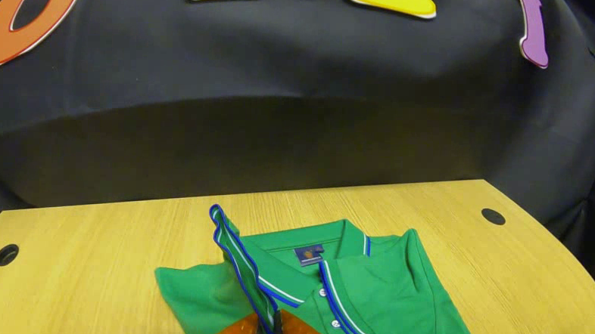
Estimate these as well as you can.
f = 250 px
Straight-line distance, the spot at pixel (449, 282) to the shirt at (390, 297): 9.4 centimeters.
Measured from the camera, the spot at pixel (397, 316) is 16.6 centimeters away.
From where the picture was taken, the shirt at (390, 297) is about 18.7 centimeters away.
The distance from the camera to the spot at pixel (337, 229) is 25.5 centimeters.
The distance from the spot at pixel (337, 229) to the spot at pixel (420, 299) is 12.7 centimeters.
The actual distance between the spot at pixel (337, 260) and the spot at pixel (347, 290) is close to 3.6 centimeters.
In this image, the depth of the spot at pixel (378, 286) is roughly 19.7 centimeters.
